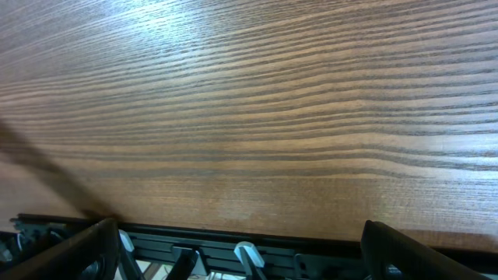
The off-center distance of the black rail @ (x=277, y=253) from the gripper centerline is 0.035m right.
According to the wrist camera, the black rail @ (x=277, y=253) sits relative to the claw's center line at 0.174m down.
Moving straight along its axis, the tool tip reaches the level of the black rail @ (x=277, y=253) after 0.142m.
